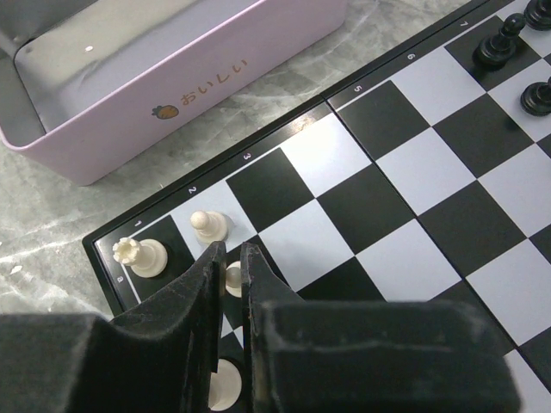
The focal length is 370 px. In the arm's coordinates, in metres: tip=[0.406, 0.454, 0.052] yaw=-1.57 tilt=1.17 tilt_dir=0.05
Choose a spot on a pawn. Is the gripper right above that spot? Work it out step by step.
Pawn: at (539, 98)
Spot straight below the gripper: (245, 262)
Gap right in the image ≈ 0.136 m
Gap up in the image ≈ 0.068 m
Image right, in the arm's axes = (cos(yaw), sin(yaw)) = (cos(-1.57), sin(-1.57)) = (0.001, -1.000)
Image up, in the arm's axes = (-sin(yaw), cos(yaw)) = (1.000, 0.001)
Move = gap right * image right + gap up * image up = 0.136 * (0.001, -1.000) + 0.068 * (1.000, 0.001) = (0.068, -0.136) m
Target = tip + move = (0.406, 0.454) + (0.068, -0.136) = (0.474, 0.318) m
Length of the move = sqrt(0.068^2 + (-0.136)^2) = 0.152 m
Lined up (within 0.02 m)? 0.152 >= 0.02, so no
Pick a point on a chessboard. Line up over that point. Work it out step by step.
Chessboard: at (410, 194)
Spot straight below the gripper: (245, 262)
Gap right in the image ≈ 0.077 m
Gap up in the image ≈ 0.028 m
Image right, in the arm's axes = (cos(yaw), sin(yaw)) = (cos(-1.57), sin(-1.57)) = (0.001, -1.000)
Image up, in the arm's axes = (-sin(yaw), cos(yaw)) = (1.000, 0.001)
Move = gap right * image right + gap up * image up = 0.077 * (0.001, -1.000) + 0.028 * (1.000, 0.001) = (0.028, -0.077) m
Target = tip + move = (0.406, 0.454) + (0.028, -0.077) = (0.434, 0.377) m
Length of the move = sqrt(0.028^2 + (-0.077)^2) = 0.082 m
Lined up before moving (within 0.02 m)? 0.082 >= 0.02, so no
